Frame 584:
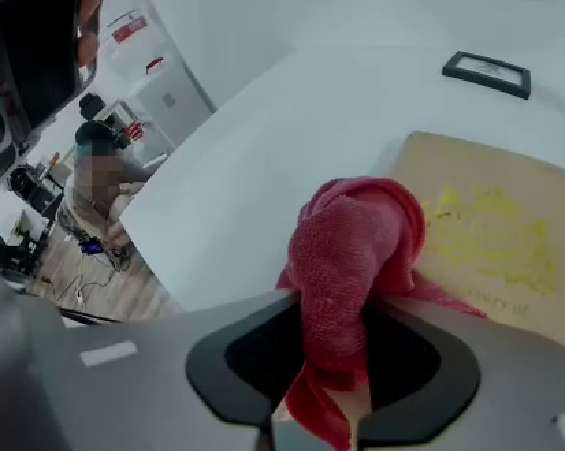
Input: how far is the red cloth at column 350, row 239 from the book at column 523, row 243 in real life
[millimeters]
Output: They're about 112 mm apart.
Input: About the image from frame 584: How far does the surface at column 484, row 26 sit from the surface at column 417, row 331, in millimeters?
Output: Around 517 mm, point to point.
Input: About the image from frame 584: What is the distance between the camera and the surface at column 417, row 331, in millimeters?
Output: 59 mm or so.
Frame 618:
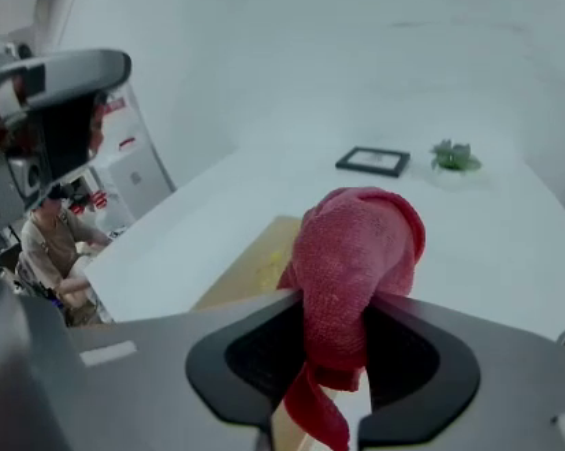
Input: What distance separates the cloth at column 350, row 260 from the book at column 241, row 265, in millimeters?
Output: Roughly 180 mm.
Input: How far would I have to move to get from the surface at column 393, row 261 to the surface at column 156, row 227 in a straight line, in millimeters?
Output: 502 mm
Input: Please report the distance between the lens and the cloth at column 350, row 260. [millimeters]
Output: It's roughly 87 mm from the lens.
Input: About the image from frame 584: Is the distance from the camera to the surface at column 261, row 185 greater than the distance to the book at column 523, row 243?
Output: Yes
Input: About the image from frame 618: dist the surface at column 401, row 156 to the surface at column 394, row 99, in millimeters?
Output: I get 146 mm.
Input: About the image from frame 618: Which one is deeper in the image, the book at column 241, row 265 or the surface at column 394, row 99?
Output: I think the surface at column 394, row 99.
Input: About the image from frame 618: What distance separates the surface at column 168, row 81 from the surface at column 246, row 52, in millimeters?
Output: Approximately 452 mm.
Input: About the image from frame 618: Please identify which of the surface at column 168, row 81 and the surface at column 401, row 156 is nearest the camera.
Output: The surface at column 401, row 156, by the look of it.
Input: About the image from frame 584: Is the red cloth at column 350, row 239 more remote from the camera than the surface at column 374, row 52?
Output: No
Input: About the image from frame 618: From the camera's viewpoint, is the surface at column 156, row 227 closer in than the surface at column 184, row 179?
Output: Yes
